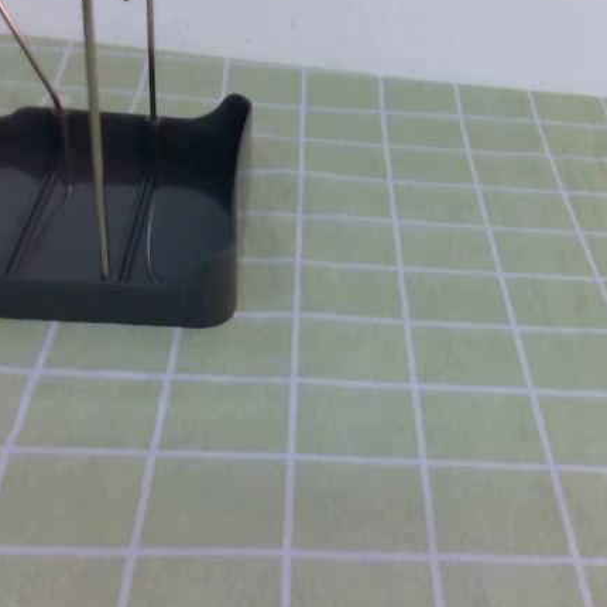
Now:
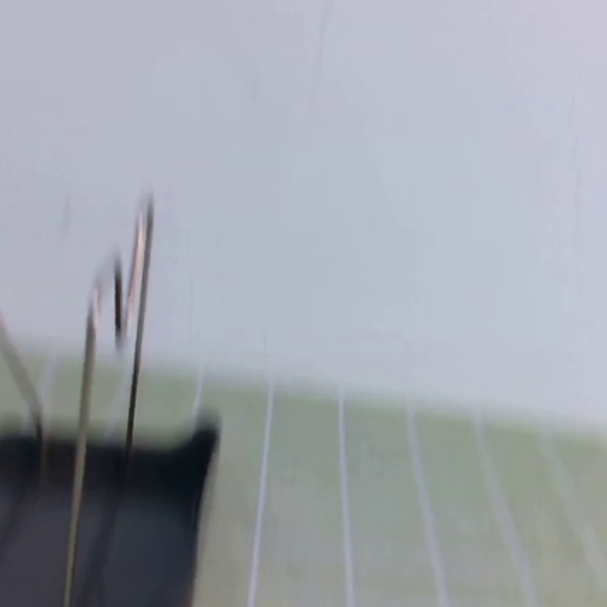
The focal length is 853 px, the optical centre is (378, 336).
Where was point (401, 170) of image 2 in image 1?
out of view
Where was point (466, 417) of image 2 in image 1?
[518, 86]
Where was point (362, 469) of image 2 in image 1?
[406, 140]
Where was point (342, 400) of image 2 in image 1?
[381, 77]
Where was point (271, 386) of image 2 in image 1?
[302, 58]
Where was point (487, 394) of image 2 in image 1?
[542, 58]
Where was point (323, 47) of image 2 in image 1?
out of view
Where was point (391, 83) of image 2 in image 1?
out of view
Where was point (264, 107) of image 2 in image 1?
out of view
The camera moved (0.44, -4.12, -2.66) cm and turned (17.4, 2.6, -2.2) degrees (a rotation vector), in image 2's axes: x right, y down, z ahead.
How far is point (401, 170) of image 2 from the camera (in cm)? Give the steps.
Match in image 1: out of view, so can't triangulate
Depth ≈ 53.8 cm
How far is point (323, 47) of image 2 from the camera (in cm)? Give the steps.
Match in image 1: out of view, so can't triangulate
Depth ≈ 50.6 cm
